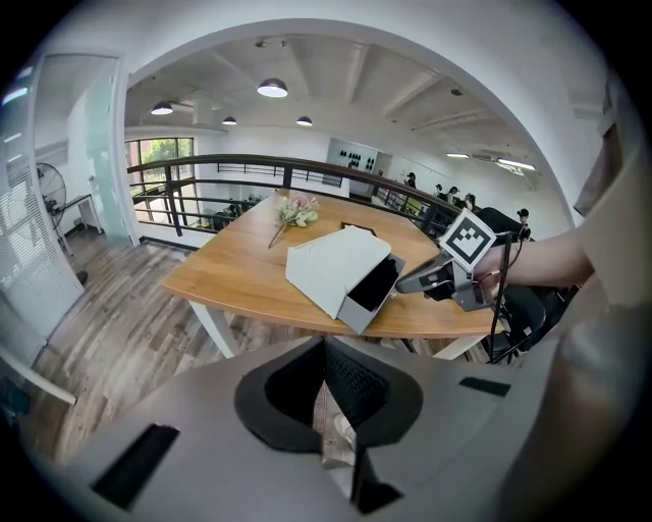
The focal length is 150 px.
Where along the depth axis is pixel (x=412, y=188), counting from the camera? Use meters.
1.09

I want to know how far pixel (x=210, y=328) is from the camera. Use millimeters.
372

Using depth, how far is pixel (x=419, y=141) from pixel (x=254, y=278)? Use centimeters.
708

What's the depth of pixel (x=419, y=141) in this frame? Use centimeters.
433

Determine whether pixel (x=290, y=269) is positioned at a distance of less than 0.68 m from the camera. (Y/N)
Y

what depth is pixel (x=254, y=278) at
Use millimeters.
320

